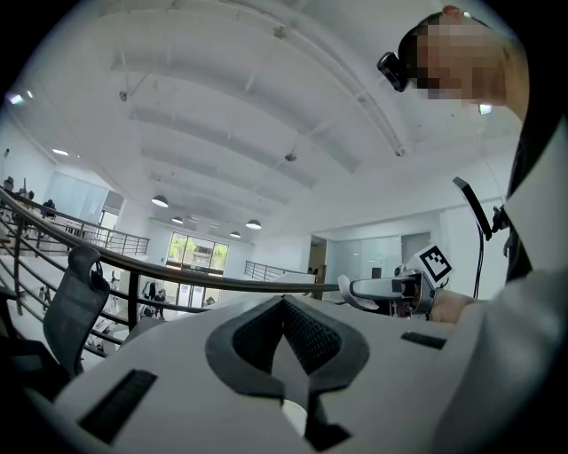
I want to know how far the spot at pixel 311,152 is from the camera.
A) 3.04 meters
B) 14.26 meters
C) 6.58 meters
A
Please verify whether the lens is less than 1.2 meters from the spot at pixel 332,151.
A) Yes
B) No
B
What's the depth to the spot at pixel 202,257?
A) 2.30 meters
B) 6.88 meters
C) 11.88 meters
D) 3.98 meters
B
